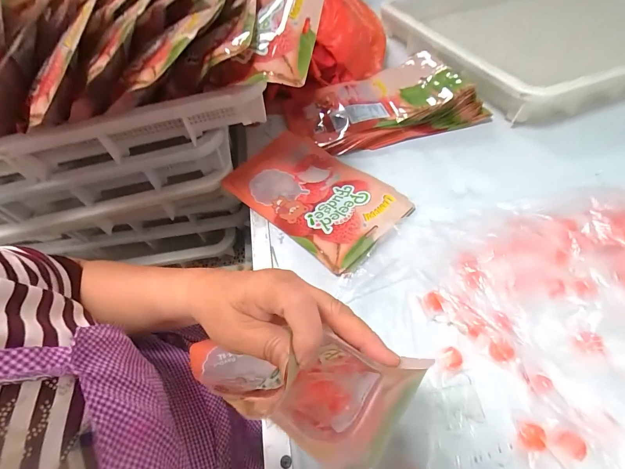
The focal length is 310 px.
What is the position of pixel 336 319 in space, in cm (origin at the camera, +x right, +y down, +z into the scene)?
(1.5, 5.3, 19.6)

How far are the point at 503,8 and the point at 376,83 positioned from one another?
346 millimetres

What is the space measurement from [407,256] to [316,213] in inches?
5.38

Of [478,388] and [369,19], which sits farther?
[369,19]

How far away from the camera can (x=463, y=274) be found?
1.030ft

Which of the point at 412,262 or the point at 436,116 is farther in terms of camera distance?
the point at 436,116

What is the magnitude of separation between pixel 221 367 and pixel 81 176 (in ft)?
1.04

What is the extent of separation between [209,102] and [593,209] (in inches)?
18.49

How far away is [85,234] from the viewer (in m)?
0.57

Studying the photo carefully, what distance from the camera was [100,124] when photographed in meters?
0.36

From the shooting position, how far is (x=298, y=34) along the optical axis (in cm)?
35.8

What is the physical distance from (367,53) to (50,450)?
26.93 inches

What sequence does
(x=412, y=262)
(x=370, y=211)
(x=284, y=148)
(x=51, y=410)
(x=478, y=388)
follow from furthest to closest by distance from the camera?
(x=284, y=148)
(x=370, y=211)
(x=412, y=262)
(x=478, y=388)
(x=51, y=410)

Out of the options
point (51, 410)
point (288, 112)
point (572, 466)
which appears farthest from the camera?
point (288, 112)

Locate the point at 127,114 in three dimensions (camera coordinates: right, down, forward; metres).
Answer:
(-0.213, -0.139, 0.361)

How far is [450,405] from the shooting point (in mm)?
300

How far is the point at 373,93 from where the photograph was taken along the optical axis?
22.21 inches

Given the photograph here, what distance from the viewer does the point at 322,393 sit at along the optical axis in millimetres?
218

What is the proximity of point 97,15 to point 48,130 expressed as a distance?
15.4 centimetres

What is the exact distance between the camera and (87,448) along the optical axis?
0.19 metres

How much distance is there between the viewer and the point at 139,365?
24.4 centimetres

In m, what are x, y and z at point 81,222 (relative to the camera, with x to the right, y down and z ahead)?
(-0.347, -0.019, 0.471)
